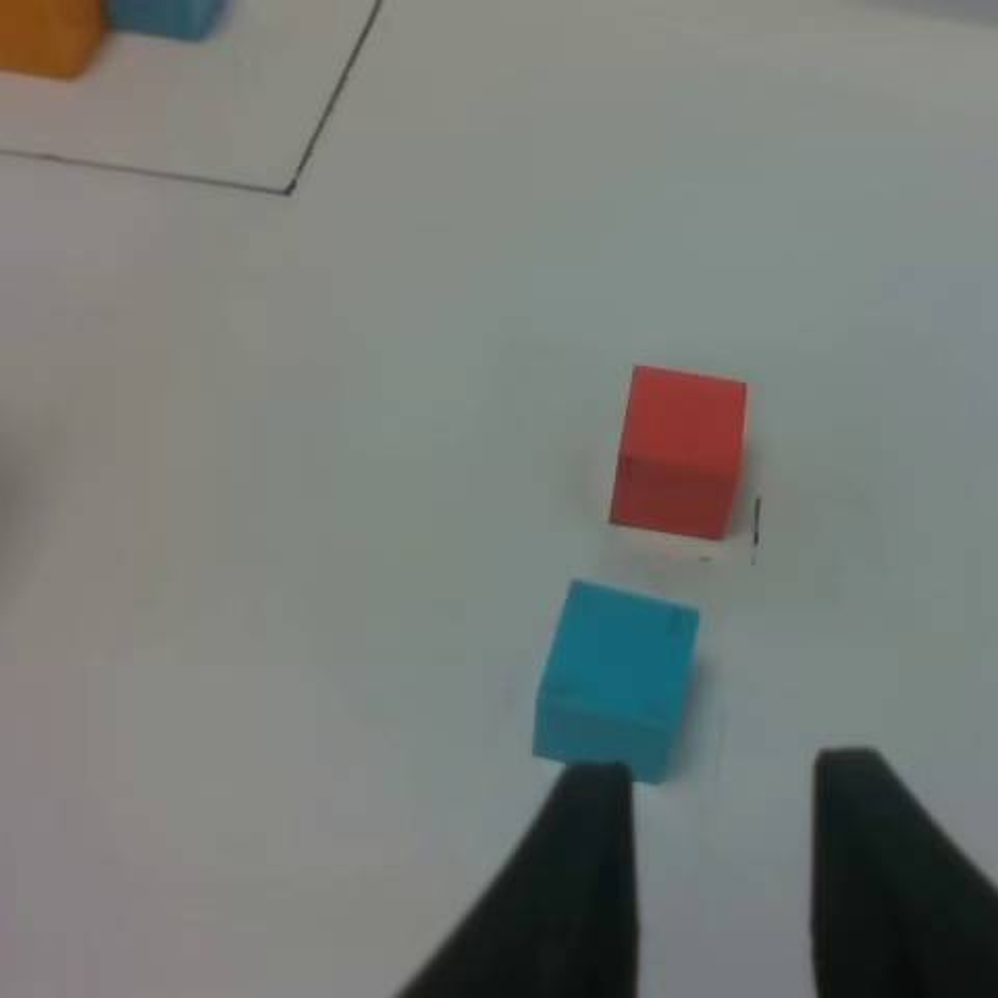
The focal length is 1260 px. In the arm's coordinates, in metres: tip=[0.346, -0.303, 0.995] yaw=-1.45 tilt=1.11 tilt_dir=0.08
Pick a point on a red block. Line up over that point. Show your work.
Red block: at (680, 448)
Going straight down, the gripper lands: below the picture
Error right in the picture ≈ 0.025 m
Error up in the picture ≈ 0.224 m
Picture right, in the arm's axes = (cos(yaw), sin(yaw)) = (cos(-1.45), sin(-1.45)) = (0.121, -0.993)
Picture up, in the arm's axes = (-sin(yaw), cos(yaw)) = (0.993, 0.121)
Move = error right · picture right + error up · picture up = 0.025 · (0.121, -0.993) + 0.224 · (0.993, 0.121) = (0.225, 0.002) m
Goal = tip + move = (0.346, -0.303) + (0.225, 0.002) = (0.571, -0.301) m
Distance to move = √(0.225² + 0.002²) = 0.225 m
Lined up to begin with (within 0.02 m)? 0.225 ≥ 0.02, so no
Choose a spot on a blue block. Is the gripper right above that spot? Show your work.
Blue block: at (612, 697)
Going straight down, the gripper lands: below the picture
Error right in the picture ≈ 0.004 m
Error up in the picture ≈ 0.135 m
Picture right, in the arm's axes = (cos(yaw), sin(yaw)) = (cos(-1.45), sin(-1.45)) = (0.121, -0.993)
Picture up, in the arm's axes = (-sin(yaw), cos(yaw)) = (0.993, 0.121)
Move = error right · picture right + error up · picture up = 0.004 · (0.121, -0.993) + 0.135 · (0.993, 0.121) = (0.135, 0.012) m
Goal = tip + move = (0.346, -0.303) + (0.135, 0.012) = (0.481, -0.291) m
Distance to move = √(0.135² + 0.012²) = 0.136 m
Lined up (within 0.02 m)? 0.136 ≥ 0.02, so no
